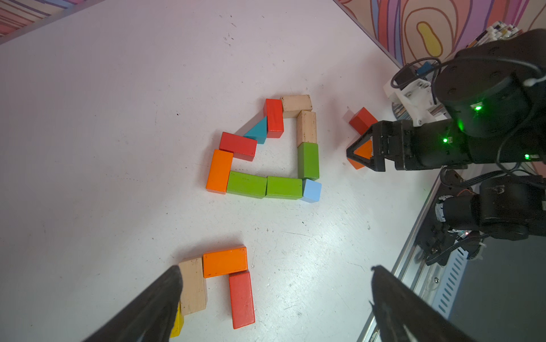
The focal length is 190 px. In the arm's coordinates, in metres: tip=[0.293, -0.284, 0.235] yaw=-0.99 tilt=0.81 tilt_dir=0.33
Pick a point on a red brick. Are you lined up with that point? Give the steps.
Red brick: pixel (363, 119)
Spot straight below the gripper: (240, 248)
Error right in the picture ≈ 0.234 m
Error up in the picture ≈ 0.225 m
Picture right, in the arm's axes = (cos(yaw), sin(yaw)) = (cos(-0.99), sin(-0.99)) = (0.549, -0.836)
Picture up, in the arm's axes = (-sin(yaw), cos(yaw)) = (0.836, 0.549)
Move = error right · picture right + error up · picture up = 0.234 · (0.549, -0.836) + 0.225 · (0.836, 0.549) = (0.317, -0.072) m
Goal = tip + move = (0.293, -0.284) + (0.317, -0.072) = (0.610, -0.356) m
Distance to move = √(0.317² + (-0.072)²) = 0.325 m
Lined up (within 0.02 m)? 0.325 ≥ 0.02, so no
